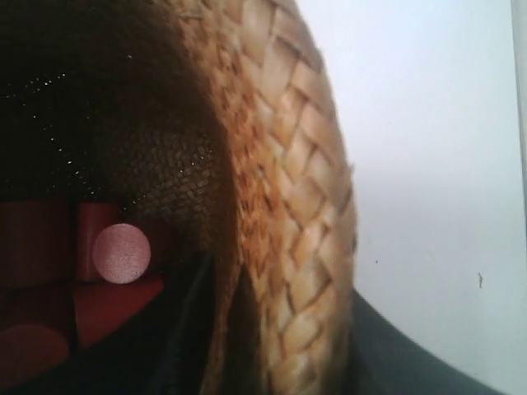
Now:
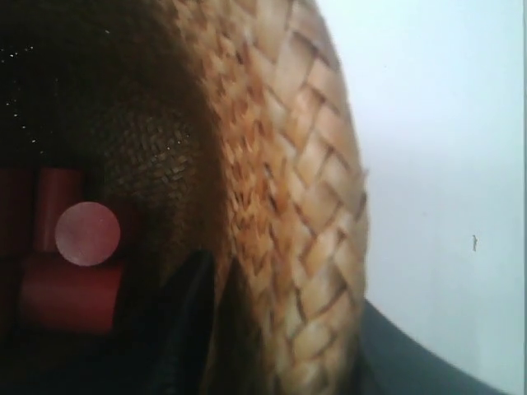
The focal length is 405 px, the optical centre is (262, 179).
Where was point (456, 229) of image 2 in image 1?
[464, 268]
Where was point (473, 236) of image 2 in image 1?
[479, 274]
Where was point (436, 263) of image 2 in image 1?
[446, 301]
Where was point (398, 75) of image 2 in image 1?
[404, 130]
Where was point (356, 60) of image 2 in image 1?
[365, 119]
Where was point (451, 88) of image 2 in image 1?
[453, 140]
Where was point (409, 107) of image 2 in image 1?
[415, 158]
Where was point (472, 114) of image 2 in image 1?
[473, 163]
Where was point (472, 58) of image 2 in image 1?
[471, 113]
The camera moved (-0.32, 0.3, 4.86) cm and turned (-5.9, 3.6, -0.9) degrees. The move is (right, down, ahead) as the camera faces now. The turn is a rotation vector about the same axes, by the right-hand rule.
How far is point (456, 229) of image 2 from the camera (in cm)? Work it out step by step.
Same point in image 1: (464, 268)
Lens distortion: small
Without the rotation = (464, 268) rotated by (5.9, -3.6, 0.9) degrees = (429, 226)
Shift in x = 429 - 456 = -27 px
Pixels from centre = 429 - 262 = 167 px
Depth = (focal length × move right - pixels from centre × move ahead) / shift = (405 × (-0.32) - 167 × 4.86) / (-27) = (-129.6 - 811.62) / (-27) = -941.22 / (-27) = 34.9 cm
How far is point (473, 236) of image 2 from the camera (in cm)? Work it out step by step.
Same point in image 1: (479, 274)
Lens distortion: small
Without the rotation = (479, 274) rotated by (5.9, -3.6, 0.9) degrees = (443, 232)
Shift in x = 443 - 473 = -30 px
Pixels from centre = 443 - 262 = 181 px
Depth = (focal length × move right - pixels from centre × move ahead) / shift = (405 × (-0.32) - 181 × 4.86) / (-30) = (-129.6 - 879.66) / (-30) = -1009.26 / (-30) = 33.6 cm
